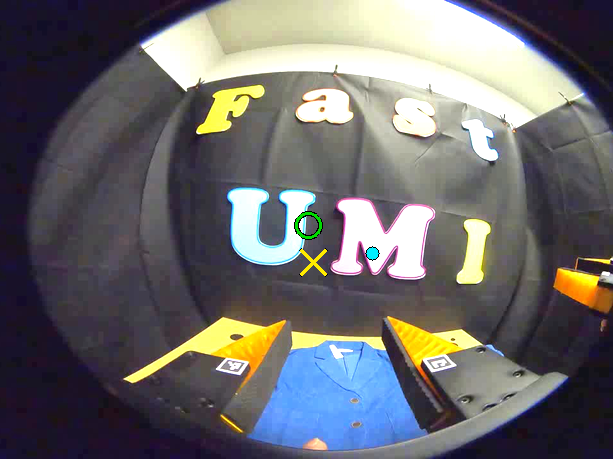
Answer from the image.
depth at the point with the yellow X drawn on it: 740 millimeters
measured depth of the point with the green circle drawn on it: 734 millimeters
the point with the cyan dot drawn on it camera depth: 691 millimeters
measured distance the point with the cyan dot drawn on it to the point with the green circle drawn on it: 257 millimeters
